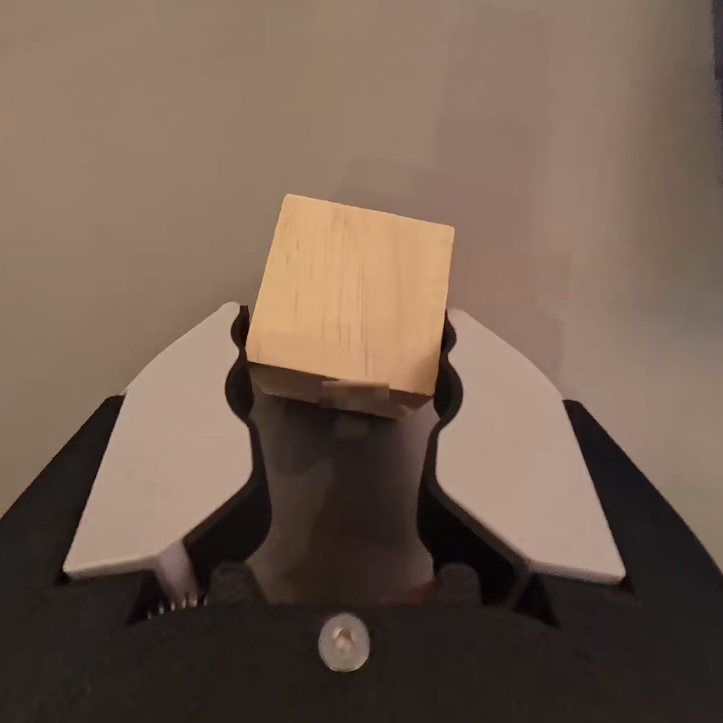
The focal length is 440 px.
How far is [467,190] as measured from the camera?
187 mm

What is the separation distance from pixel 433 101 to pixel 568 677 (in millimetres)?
214

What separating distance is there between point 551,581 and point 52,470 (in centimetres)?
8.1

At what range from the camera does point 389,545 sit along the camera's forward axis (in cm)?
15.1

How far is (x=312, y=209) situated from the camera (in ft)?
0.404

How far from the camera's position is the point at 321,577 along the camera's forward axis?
147 millimetres

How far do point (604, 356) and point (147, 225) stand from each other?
0.621 ft

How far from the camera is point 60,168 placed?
17.8cm

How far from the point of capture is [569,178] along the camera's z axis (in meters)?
0.191

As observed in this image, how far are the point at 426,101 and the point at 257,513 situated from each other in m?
0.197

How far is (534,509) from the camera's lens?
7.3 centimetres

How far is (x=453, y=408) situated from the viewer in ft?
0.323

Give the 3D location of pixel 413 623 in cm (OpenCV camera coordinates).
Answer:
(0.6, 3.1, 5.4)

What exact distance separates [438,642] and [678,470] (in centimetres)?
15.0

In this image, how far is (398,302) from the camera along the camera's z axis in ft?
0.388

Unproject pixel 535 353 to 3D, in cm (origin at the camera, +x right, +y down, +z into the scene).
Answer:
(6.6, -0.4, 17.0)

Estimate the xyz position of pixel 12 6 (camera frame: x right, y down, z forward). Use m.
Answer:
(-0.173, -0.176, 0.198)
